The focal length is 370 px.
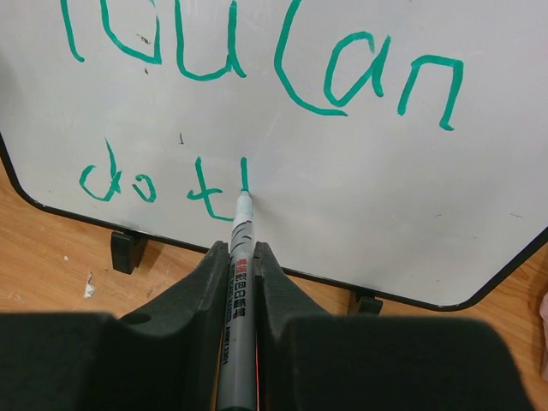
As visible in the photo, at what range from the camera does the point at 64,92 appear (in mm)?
175

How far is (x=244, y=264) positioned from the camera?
12.7 centimetres

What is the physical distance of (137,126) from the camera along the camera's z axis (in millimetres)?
180

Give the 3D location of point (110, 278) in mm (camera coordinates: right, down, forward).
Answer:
(-114, 51, 251)

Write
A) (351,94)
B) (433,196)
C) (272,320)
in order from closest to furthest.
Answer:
1. (272,320)
2. (351,94)
3. (433,196)

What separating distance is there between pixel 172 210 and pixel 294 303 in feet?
0.476

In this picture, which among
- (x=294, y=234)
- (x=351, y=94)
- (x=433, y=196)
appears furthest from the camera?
(x=294, y=234)

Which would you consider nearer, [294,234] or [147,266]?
[294,234]

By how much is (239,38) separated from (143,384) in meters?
0.133

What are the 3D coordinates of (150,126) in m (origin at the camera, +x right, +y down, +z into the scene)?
(-0.061, -0.039, 0.179)

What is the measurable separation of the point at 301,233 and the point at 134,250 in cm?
10.7

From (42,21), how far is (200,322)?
15.6 cm

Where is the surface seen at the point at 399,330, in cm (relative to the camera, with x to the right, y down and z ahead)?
(1.1, 1.1, 3.3)

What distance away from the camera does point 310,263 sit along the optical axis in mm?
223

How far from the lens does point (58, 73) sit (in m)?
0.168

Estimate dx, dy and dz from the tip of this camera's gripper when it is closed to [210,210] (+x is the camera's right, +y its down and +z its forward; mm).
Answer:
(-24, -16, 61)

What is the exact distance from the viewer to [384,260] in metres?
0.211

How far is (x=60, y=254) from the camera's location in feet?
0.825

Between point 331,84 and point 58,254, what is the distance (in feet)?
0.718

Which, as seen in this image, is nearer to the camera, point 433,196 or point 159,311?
point 159,311

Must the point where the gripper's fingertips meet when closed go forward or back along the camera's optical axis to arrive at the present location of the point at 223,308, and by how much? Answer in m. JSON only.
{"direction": "back", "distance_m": 0.036}

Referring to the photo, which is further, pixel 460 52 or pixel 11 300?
pixel 11 300

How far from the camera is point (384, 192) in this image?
18.1 centimetres

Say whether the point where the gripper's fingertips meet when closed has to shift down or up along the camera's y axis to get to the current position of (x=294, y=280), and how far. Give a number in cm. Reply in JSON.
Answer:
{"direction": "down", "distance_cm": 3.3}

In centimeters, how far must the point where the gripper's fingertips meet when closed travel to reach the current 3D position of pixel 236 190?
5.5

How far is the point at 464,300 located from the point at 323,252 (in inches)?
3.60

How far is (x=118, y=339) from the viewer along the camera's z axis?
3.9 centimetres
